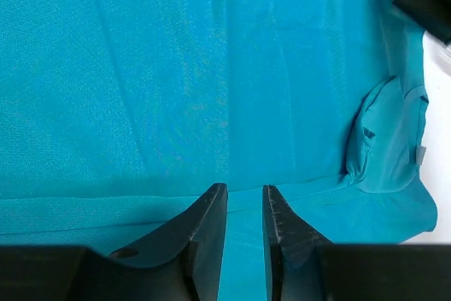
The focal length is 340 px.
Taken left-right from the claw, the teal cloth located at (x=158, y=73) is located 48 mm left.
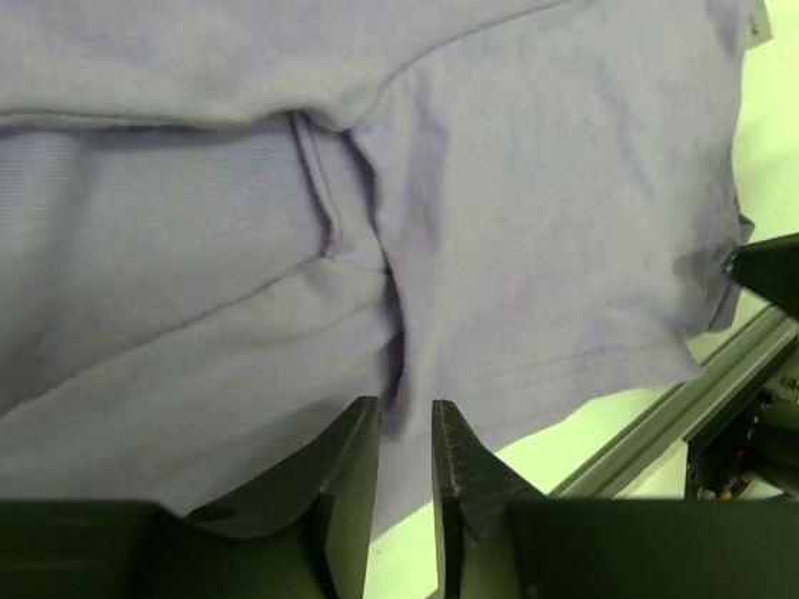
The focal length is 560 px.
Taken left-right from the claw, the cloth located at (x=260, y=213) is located 35 mm left.
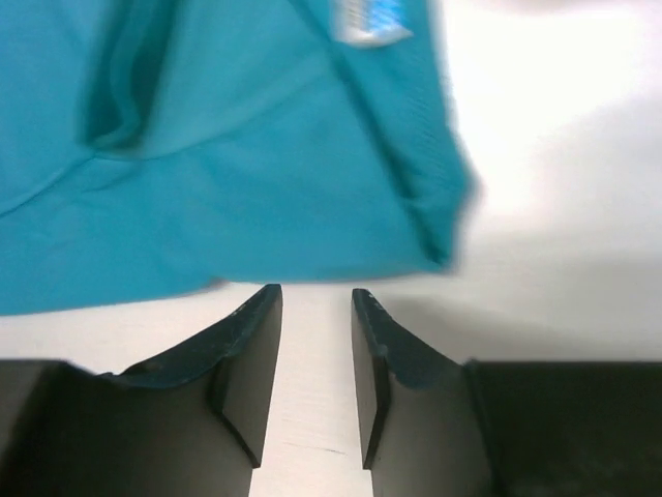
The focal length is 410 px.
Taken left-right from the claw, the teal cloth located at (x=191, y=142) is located 71 mm left.
